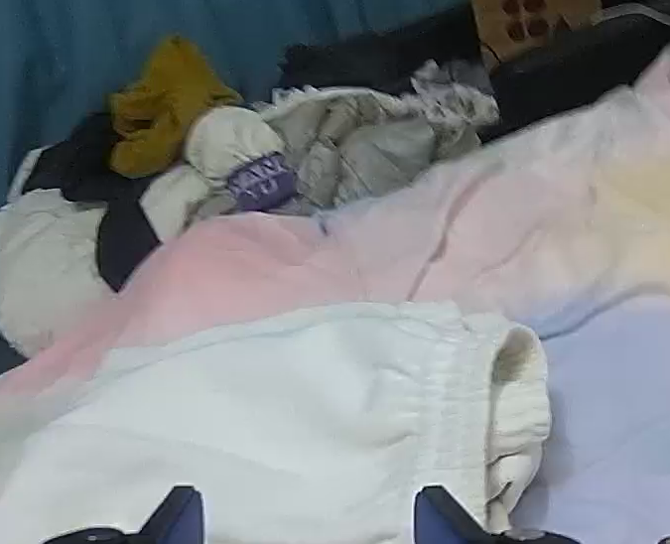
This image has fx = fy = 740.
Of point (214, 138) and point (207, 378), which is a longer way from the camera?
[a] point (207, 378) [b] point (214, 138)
[b]
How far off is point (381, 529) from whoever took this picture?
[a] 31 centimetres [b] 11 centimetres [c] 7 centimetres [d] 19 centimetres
[a]
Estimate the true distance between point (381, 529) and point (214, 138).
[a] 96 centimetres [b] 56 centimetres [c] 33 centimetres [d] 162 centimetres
[a]
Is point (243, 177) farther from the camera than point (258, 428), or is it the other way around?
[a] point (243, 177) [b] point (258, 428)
[a]
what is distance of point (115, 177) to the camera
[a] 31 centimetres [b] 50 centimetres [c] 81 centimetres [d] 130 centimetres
[d]
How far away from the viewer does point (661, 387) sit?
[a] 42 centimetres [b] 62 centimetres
[a]
